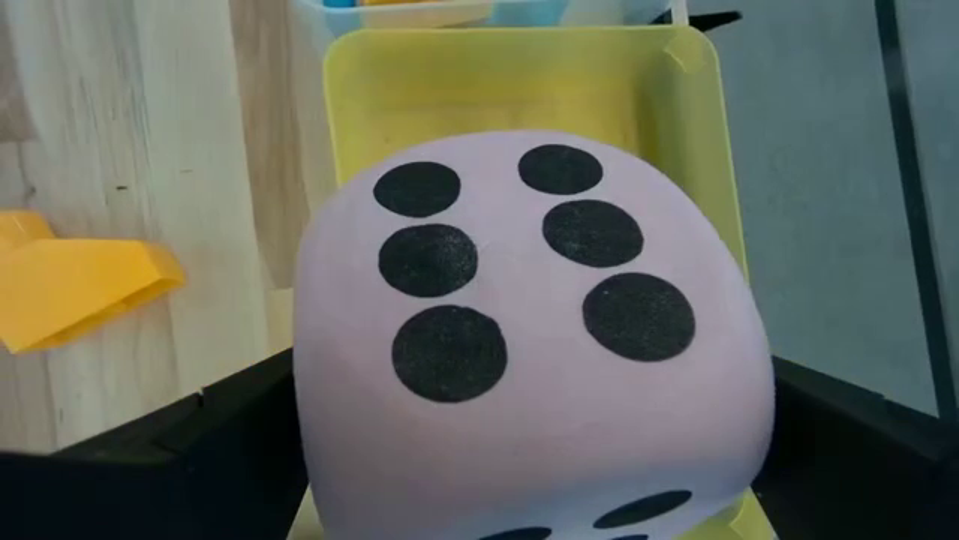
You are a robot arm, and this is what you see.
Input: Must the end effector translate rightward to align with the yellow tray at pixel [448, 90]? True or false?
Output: false
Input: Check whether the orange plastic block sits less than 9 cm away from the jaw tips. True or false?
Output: false
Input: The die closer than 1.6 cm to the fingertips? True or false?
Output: false
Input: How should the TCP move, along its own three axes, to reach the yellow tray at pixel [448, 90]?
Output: 2.7 cm left; 5.5 cm up; 18.4 cm forward
